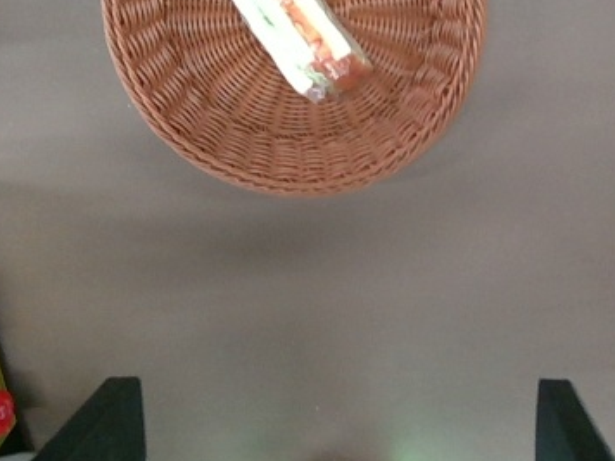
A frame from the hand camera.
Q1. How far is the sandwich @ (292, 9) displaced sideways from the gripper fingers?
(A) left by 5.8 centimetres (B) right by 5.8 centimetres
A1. A

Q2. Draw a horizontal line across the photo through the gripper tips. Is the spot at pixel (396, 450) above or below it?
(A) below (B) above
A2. A

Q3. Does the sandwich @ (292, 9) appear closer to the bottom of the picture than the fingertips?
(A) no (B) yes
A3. A

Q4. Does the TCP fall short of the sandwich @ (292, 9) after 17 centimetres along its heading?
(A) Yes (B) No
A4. A

